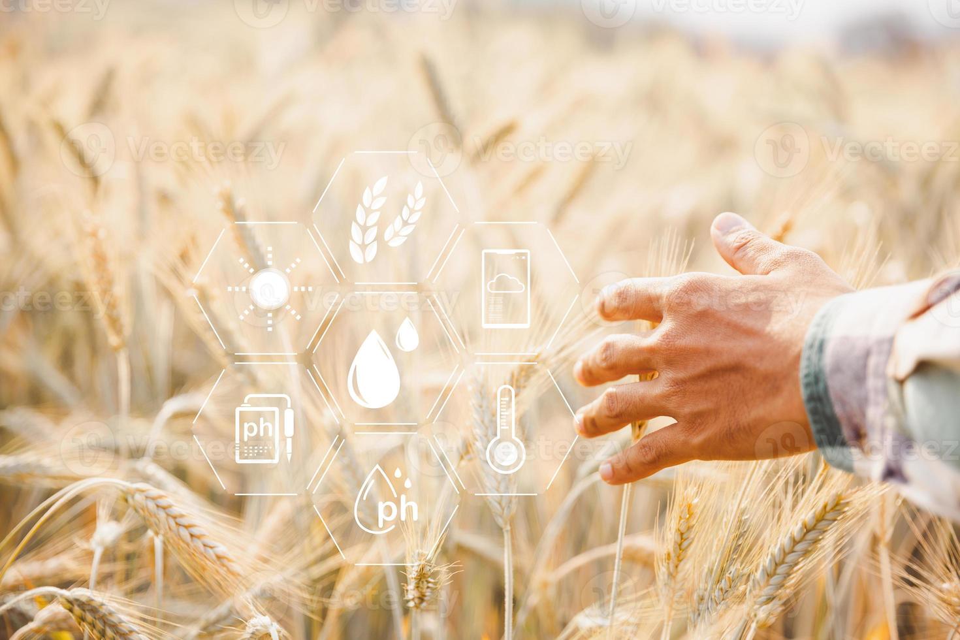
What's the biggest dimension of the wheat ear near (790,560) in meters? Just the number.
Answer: 0.093
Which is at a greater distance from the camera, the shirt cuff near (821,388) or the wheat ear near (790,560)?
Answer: wheat ear
